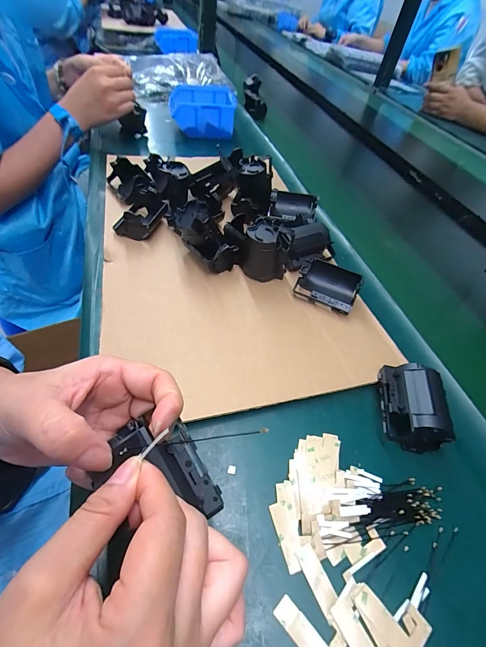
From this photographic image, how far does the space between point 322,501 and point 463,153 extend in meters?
1.054

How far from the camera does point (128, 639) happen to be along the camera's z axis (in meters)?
0.097

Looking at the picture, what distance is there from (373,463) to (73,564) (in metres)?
0.228

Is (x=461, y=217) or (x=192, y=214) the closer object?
(x=192, y=214)

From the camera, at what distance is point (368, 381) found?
0.302 meters

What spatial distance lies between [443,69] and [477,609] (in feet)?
4.334

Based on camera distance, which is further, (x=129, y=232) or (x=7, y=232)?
(x=7, y=232)

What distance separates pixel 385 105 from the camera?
1093 millimetres

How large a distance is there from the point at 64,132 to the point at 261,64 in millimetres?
1228

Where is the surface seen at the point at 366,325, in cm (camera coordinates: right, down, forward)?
(14.3, 0.2, 35.3)

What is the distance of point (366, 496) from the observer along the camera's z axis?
24.0 cm

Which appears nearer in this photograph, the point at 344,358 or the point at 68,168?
the point at 344,358

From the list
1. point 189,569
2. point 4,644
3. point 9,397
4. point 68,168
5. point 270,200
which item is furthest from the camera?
point 68,168

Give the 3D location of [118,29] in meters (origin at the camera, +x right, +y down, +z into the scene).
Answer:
(-0.447, -1.058, 1.110)

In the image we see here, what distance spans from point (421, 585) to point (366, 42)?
238.5 cm

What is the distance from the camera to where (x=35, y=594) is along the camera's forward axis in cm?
10.6

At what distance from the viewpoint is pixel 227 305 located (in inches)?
13.94

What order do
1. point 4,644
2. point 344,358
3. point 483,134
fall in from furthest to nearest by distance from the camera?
point 483,134
point 344,358
point 4,644

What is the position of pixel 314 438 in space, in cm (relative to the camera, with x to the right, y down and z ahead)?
(6.3, 10.1, 27.2)

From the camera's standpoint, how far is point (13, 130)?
1.780 ft

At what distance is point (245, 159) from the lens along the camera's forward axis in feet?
1.470

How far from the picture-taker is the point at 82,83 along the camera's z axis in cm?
56.1

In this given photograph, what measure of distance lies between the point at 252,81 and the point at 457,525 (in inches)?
44.73
